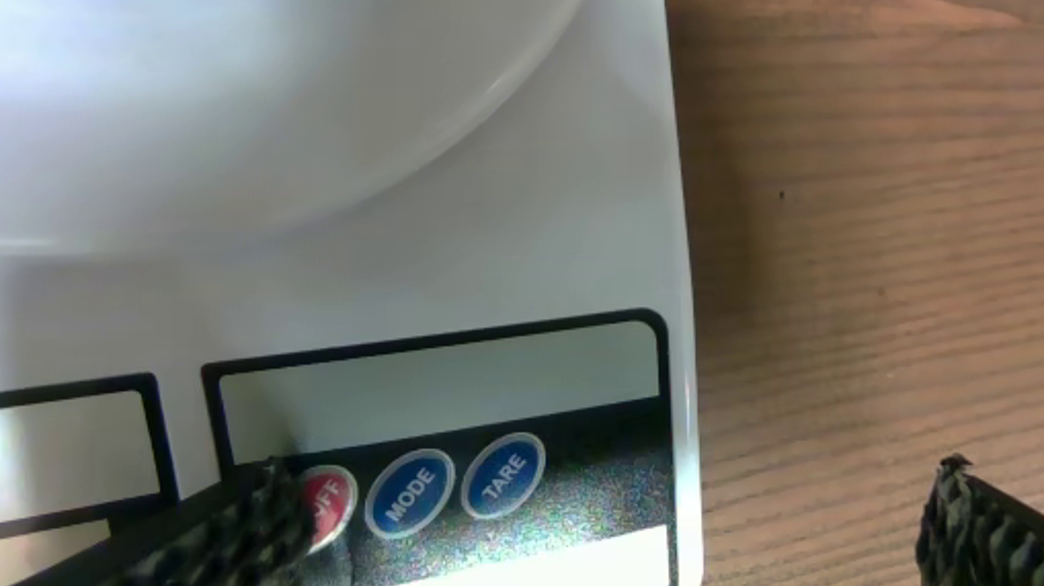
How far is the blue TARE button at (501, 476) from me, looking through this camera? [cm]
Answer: The camera is 10.5 cm from the blue TARE button at (501, 476).
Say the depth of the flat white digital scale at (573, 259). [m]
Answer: That's 0.105 m.
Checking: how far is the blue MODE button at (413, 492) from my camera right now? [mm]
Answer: Looks like 101 mm.
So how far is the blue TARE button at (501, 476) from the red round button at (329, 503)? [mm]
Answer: 25 mm
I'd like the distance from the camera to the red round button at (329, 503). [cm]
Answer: It's about 9.7 cm away.
